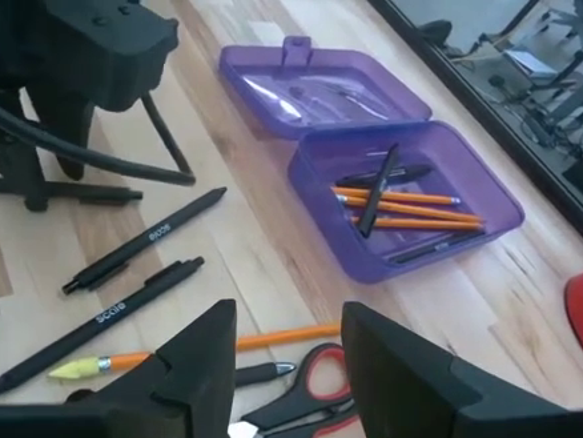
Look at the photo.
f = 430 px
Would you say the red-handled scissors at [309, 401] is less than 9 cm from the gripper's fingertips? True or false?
false
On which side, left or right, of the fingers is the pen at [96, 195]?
From what I can see, left.
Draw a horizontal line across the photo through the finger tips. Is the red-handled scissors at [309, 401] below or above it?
In the photo, the red-handled scissors at [309, 401] is below the finger tips.
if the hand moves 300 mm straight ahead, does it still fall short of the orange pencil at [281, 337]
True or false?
false
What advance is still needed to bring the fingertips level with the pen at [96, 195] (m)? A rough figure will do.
0.20 m.
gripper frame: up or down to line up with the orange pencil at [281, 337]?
The gripper should go down.
